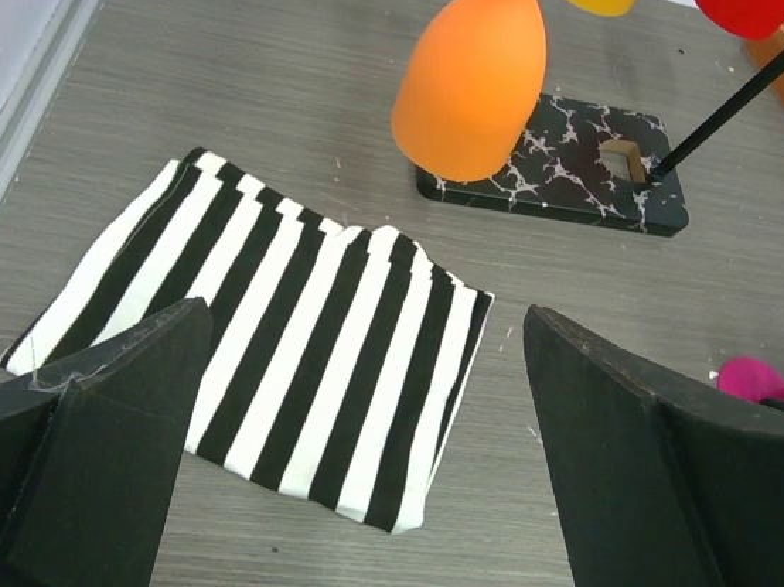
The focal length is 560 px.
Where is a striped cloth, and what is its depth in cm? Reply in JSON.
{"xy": [347, 338], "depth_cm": 40.6}
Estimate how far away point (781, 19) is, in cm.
47.9
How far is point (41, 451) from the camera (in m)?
0.074
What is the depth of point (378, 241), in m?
0.444
